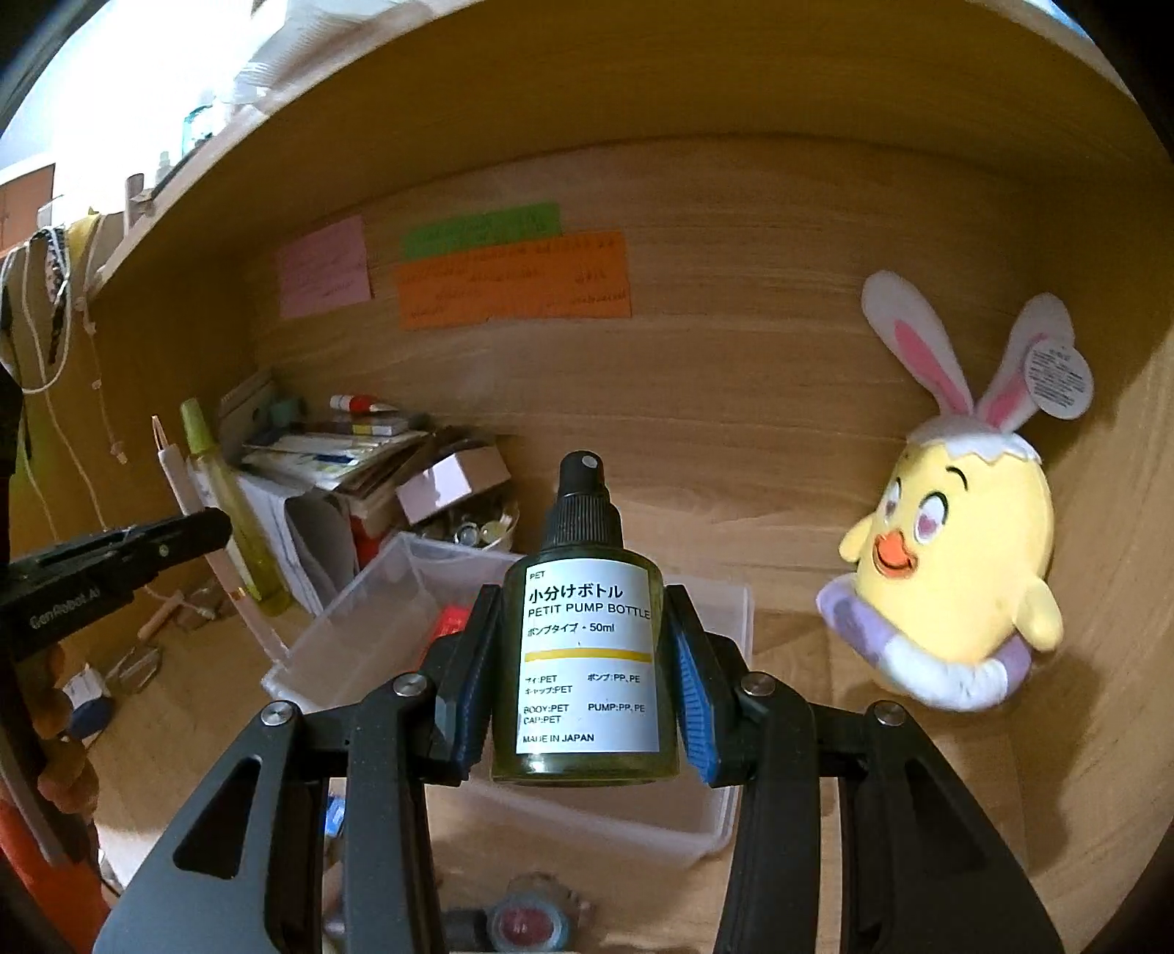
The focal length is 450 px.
Operator: Which way should a wrist camera swing, left or right, to re-center its view from the small green pump bottle seen at x=585, y=697 to the yellow bunny plush?
A) left
B) right
Robot: B)
Operator: If a spotlight sweeping sideways lit the yellow bunny plush first and then the small green pump bottle seen at x=585, y=697, which way was it moving, right or left?
A) right
B) left
Robot: B)
Operator: Pulled directly away from the camera, would the small green pump bottle seen at x=585, y=697 lead the way ahead of the yellow bunny plush?
A) no
B) yes
Robot: A)
Operator: If someone said the small green pump bottle seen at x=585, y=697 is farther from the camera than the yellow bunny plush, would they be right or wrong?
A) right
B) wrong
Robot: B)
